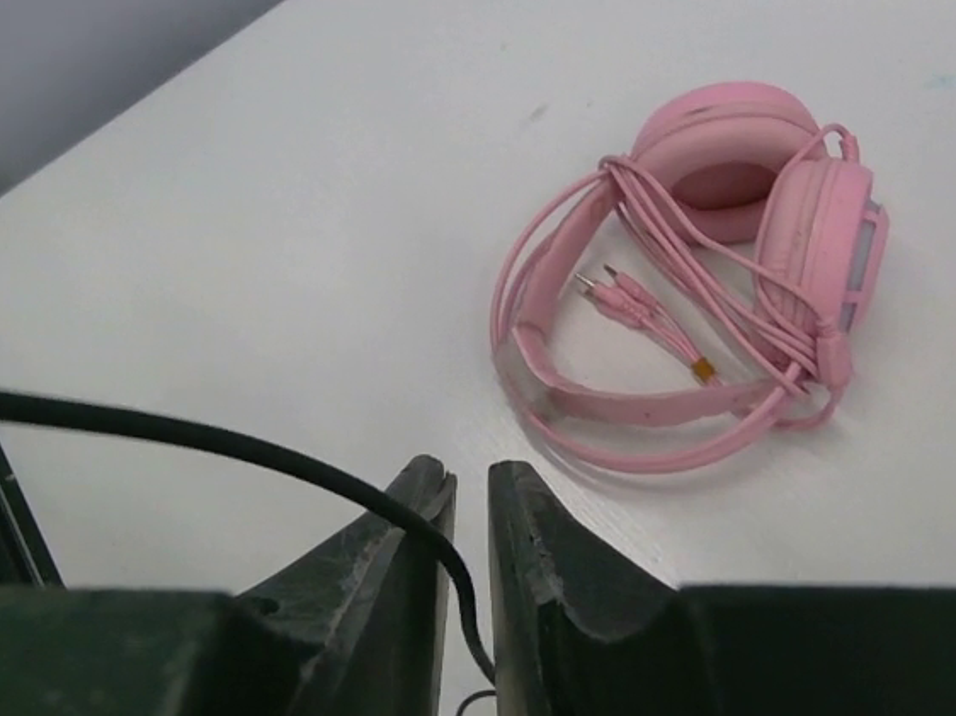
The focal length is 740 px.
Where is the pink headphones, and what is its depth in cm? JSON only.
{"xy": [728, 176], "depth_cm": 39.0}
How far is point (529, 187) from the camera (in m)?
0.493
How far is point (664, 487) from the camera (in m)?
0.393
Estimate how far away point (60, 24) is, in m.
0.576
